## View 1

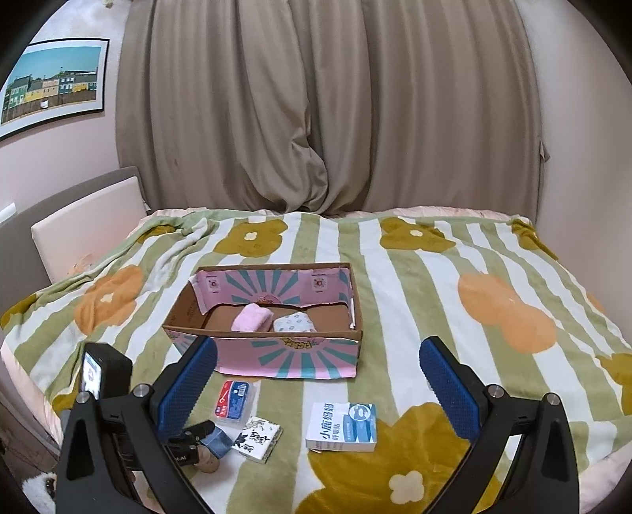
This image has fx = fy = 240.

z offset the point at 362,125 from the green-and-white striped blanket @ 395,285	28.9 centimetres
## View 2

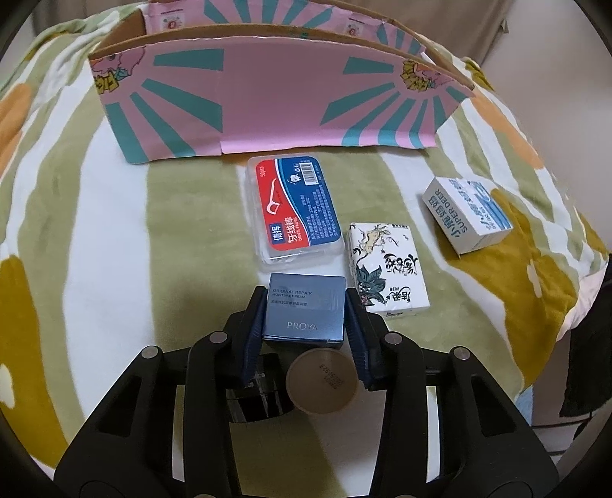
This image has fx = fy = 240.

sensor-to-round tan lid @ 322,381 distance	9.2 centimetres
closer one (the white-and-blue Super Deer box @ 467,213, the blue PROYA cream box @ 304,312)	the blue PROYA cream box
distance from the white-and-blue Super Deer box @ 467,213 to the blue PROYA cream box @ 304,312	14.8 centimetres
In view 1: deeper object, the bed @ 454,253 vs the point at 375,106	the point at 375,106
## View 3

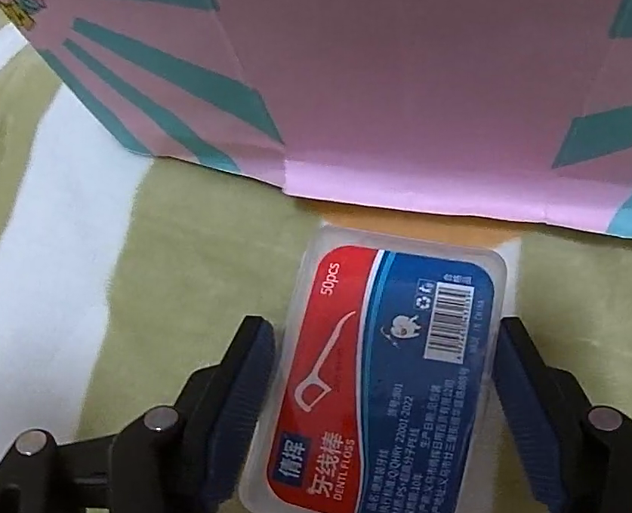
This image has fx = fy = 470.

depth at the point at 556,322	12.2 centimetres
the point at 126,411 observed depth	14.2 centimetres
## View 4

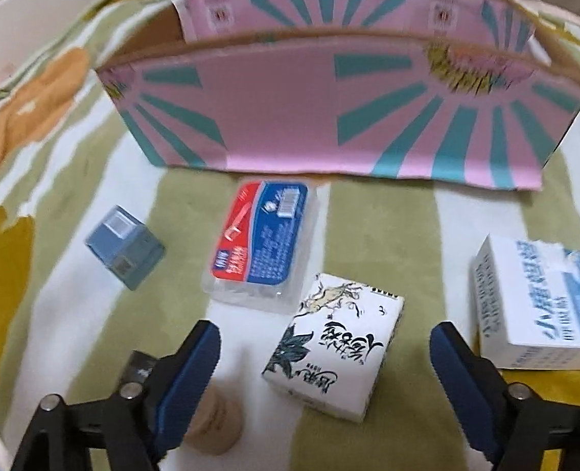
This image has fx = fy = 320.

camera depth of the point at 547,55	13.4 centimetres
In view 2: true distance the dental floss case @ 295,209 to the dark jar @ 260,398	10.5 centimetres
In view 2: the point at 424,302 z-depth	12.9 centimetres
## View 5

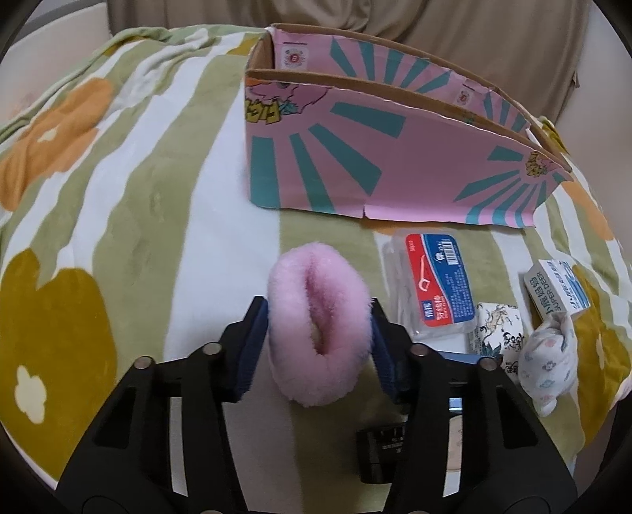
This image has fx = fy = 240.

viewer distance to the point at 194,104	25.5 centimetres
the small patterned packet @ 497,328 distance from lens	12.6 centimetres
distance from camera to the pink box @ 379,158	13.9 centimetres
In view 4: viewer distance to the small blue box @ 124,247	17.6 centimetres
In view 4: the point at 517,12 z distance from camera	16.0 centimetres
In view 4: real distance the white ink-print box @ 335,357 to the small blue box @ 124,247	13.9 centimetres
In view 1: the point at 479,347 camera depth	35.4 centimetres
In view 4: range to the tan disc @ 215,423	11.5 centimetres
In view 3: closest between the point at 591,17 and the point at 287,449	the point at 591,17
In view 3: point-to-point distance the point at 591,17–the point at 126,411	16.7 centimetres
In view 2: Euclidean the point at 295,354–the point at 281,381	1.9 centimetres
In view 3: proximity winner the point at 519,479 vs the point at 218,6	the point at 218,6
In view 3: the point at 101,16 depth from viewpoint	10.0 centimetres
